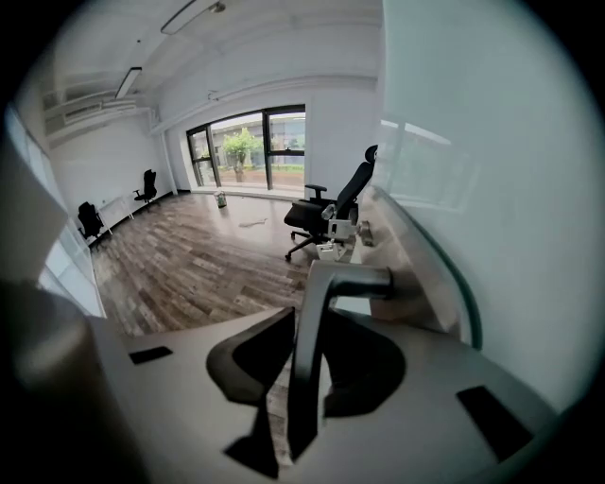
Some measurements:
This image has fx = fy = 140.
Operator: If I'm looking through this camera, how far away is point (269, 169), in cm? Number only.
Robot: 290.2
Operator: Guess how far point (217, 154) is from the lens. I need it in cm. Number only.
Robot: 303.9
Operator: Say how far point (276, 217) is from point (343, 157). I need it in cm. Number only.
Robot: 149.6
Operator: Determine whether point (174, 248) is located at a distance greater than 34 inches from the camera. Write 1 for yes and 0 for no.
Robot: 1
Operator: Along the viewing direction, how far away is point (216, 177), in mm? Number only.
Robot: 3358
